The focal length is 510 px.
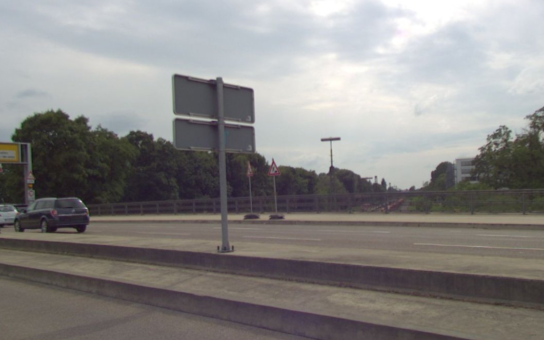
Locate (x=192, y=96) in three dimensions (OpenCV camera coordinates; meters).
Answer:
(-1.34, -1.20, 8.72)

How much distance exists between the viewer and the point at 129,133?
75301 mm

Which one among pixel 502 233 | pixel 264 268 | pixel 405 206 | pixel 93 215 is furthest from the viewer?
pixel 405 206

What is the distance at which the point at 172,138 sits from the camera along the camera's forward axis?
8325mm

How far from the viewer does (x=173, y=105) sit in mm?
8440

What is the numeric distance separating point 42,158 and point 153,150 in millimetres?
21664

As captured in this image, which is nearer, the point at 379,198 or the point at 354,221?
the point at 354,221

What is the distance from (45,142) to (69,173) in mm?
4445

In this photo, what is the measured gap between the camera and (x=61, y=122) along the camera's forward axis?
58.9 metres

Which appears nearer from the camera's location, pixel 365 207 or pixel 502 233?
pixel 502 233

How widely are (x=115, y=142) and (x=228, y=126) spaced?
5927 centimetres

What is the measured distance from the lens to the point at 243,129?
31.5 ft

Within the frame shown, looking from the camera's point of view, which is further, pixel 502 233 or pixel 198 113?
pixel 502 233

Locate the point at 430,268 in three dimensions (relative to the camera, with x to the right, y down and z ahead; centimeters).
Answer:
(190, 115, 603)

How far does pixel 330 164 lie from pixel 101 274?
33489 mm

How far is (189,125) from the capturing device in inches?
342

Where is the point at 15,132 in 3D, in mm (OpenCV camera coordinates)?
(-28552, -4091, 58359)

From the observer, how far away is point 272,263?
774 cm

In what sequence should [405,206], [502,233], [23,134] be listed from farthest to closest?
[23,134] → [405,206] → [502,233]

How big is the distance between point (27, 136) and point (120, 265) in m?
53.2

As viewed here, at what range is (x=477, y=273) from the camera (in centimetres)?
561

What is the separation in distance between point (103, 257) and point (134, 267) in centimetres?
190

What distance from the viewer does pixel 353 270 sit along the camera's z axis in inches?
264
